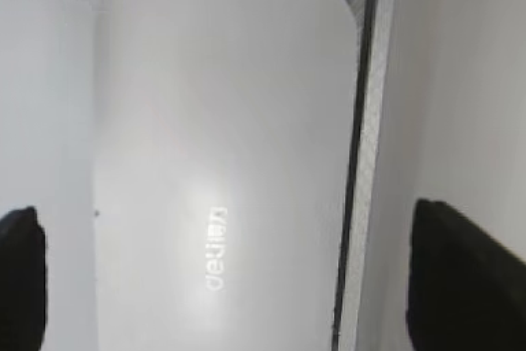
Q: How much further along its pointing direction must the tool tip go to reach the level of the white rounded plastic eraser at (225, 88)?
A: approximately 4.8 cm
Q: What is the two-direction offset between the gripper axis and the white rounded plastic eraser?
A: right: 0.1 cm / up: 1.2 cm
